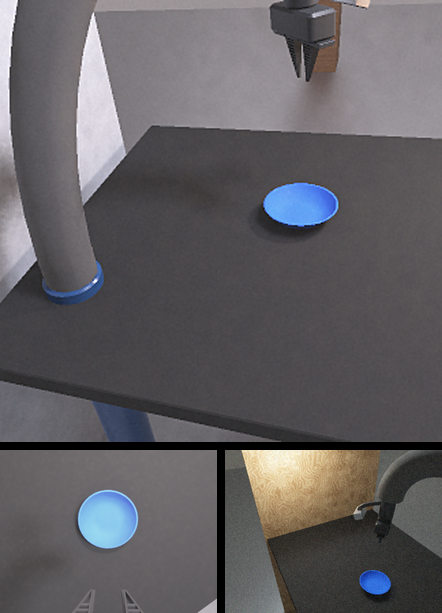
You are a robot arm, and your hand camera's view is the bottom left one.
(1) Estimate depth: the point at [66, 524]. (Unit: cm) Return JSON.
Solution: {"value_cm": 33.9}
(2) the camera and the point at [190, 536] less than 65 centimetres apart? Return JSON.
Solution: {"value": true}
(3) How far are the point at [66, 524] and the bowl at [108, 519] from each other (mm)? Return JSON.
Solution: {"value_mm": 97}
